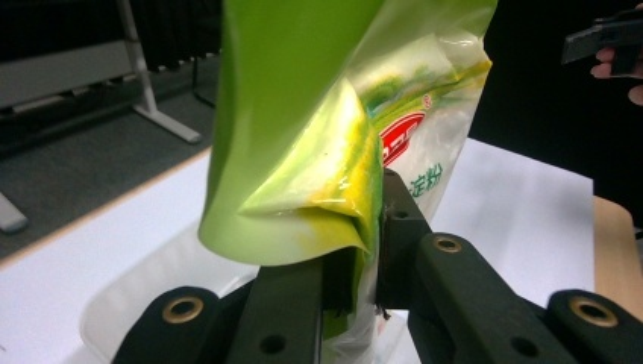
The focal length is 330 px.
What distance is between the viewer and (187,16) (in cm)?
207.0

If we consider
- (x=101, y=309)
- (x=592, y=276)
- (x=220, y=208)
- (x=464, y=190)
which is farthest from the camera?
(x=464, y=190)

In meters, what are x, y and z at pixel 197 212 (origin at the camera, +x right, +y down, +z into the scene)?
(-0.148, 0.035, 0.393)

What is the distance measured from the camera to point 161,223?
1.227ft

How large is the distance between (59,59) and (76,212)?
0.674 metres

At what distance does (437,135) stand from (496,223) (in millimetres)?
340

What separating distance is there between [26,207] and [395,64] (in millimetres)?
1579

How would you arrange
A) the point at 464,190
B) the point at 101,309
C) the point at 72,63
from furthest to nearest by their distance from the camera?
the point at 72,63 > the point at 464,190 > the point at 101,309

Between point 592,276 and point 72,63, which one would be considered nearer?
point 592,276

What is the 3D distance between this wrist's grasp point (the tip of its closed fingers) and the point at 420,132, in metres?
0.045

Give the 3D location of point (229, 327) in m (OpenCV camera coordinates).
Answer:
(-0.017, 0.027, 0.061)

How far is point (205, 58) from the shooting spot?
2.423 metres

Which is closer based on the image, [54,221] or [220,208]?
[220,208]

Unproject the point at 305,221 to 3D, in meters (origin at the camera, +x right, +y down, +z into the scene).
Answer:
(-0.004, 0.008, 0.072)

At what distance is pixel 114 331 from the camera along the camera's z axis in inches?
8.33

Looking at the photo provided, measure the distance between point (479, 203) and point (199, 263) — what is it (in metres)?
0.370

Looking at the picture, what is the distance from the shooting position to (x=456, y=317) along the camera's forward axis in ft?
0.176

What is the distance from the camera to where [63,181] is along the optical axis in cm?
133.3

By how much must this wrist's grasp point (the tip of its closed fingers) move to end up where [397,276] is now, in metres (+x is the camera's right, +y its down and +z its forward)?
(0.009, 0.016, -0.033)

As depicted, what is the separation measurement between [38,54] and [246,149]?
5.890 feet

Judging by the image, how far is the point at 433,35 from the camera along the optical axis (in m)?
0.115

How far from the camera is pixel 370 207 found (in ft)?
0.258

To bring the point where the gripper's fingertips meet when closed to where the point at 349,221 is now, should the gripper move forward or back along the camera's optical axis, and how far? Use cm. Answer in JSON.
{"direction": "back", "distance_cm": 3.8}

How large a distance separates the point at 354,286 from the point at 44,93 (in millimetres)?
1826

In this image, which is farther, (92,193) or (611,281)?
(92,193)

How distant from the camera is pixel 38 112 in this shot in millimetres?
1708

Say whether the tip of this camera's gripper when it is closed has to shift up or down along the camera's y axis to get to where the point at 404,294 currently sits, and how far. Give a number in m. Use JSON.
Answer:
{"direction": "down", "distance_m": 0.020}
